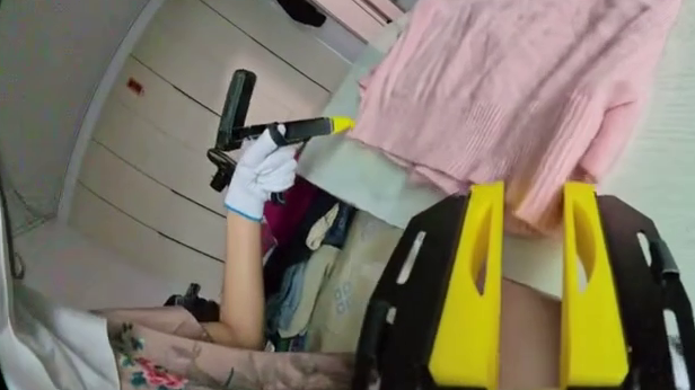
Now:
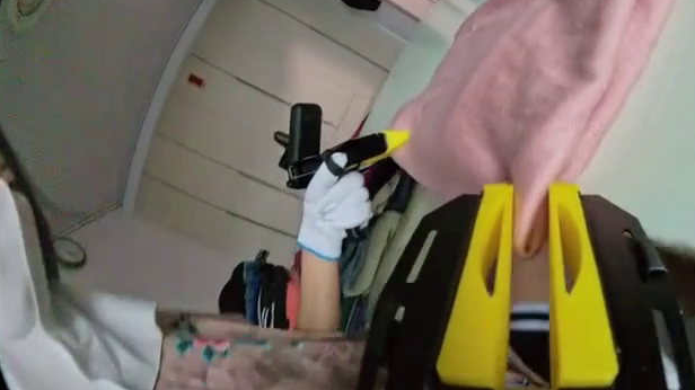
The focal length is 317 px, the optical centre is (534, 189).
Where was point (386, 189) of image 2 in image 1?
[322, 224]
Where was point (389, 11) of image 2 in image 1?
[334, 29]
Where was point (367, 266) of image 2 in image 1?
[303, 301]
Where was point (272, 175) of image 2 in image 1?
[204, 194]
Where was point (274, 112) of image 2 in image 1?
[209, 127]
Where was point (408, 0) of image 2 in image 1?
[355, 19]
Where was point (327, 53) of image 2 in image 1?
[268, 68]
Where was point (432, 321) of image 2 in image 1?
on the gripper
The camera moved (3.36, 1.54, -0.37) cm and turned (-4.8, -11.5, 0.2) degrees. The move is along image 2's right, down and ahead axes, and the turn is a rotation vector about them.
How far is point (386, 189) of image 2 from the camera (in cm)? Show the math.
In image 1: (322, 224)
Lens distortion: too large to triangulate
Depth ≈ 96.7 cm
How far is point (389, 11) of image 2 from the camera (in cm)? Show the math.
In image 1: (334, 29)
Lens distortion: too large to triangulate
Depth ≈ 286.8 cm
